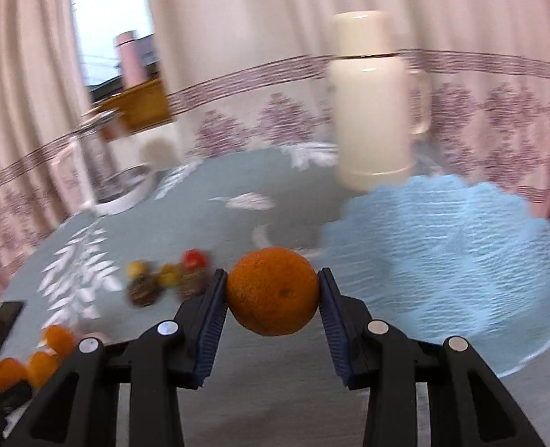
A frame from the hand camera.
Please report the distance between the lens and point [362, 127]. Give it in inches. 12.9 in
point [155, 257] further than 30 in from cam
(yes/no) no
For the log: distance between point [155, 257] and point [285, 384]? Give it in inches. 9.3 in
